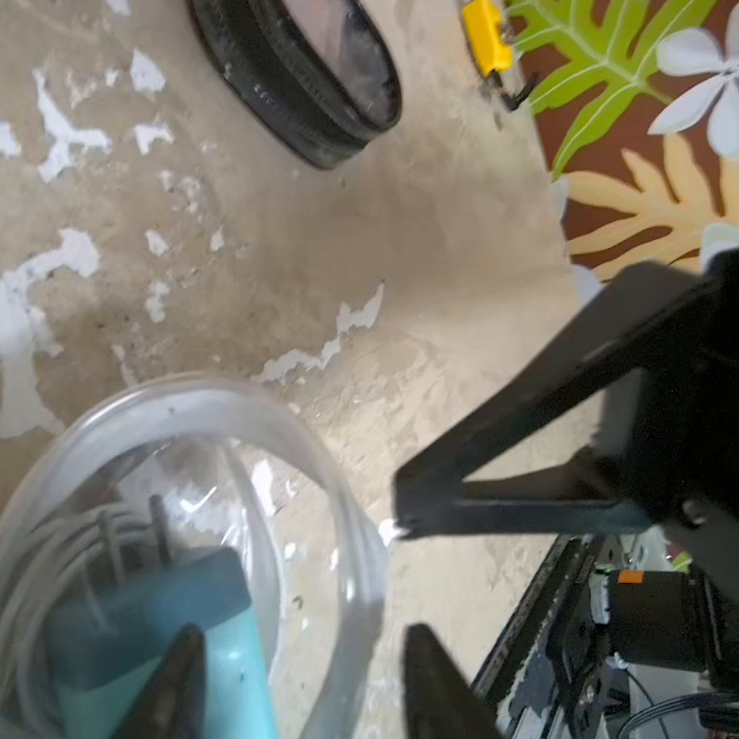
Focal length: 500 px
Measured against the claw, the teal plug block seen at (107,667) lies left.
The up/down move of the end effector in its own frame that lines it up with the teal plug block seen at (107,667) is 1 cm down.
